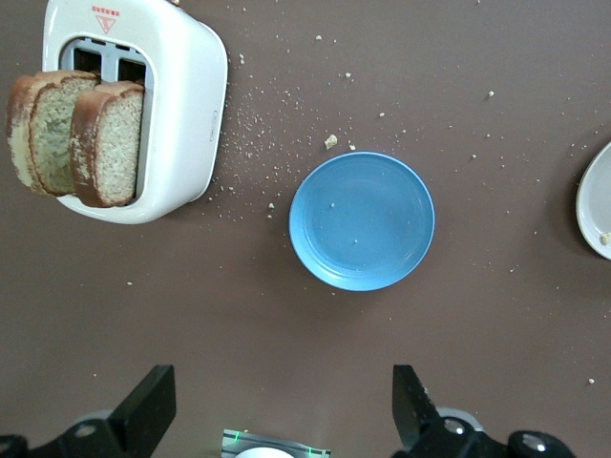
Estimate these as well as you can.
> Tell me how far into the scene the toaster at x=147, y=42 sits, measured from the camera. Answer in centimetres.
around 32.4 cm
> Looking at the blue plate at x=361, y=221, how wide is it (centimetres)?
around 19.6 cm
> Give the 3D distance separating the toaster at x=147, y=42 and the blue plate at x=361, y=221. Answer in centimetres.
around 33.1 cm
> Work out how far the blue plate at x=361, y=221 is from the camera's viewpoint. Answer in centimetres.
around 52.3 cm
